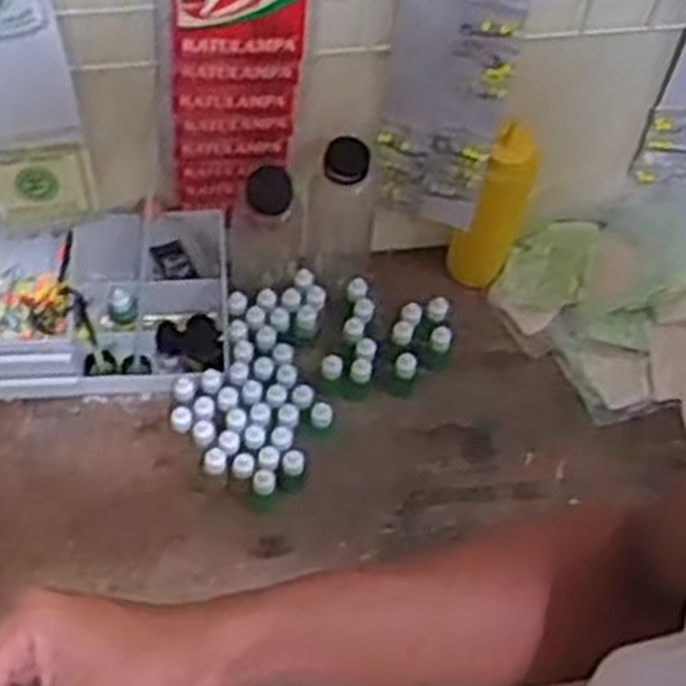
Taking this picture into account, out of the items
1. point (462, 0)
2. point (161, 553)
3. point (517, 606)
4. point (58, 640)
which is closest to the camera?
point (58, 640)

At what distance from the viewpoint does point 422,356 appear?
1.034 metres

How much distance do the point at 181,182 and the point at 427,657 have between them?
553 millimetres

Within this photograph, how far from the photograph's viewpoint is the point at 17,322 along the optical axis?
93.9 centimetres

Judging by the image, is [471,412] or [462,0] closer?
[462,0]

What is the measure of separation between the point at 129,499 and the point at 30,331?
17.4cm

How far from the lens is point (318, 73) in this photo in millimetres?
874

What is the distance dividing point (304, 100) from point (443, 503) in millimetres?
375

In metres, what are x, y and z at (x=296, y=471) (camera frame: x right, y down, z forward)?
(-0.041, 0.111, 0.928)

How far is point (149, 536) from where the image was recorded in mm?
936

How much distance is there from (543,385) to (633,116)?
10.07 inches

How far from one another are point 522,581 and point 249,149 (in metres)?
0.501

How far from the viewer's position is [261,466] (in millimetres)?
926

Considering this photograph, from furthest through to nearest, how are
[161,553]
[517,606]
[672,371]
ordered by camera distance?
[672,371]
[161,553]
[517,606]

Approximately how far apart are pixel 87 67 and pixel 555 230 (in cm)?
49.2

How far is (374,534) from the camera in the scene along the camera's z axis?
0.951m

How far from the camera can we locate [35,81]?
0.812m

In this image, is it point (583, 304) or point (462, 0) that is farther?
point (583, 304)

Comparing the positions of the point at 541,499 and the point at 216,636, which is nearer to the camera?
the point at 216,636

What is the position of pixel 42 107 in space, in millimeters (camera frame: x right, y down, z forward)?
(-240, -189, 843)

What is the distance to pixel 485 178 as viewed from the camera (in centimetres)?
94.6

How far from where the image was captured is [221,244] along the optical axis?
102.4 cm

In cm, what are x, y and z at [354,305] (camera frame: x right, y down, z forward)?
(1.1, -3.5, 101.5)
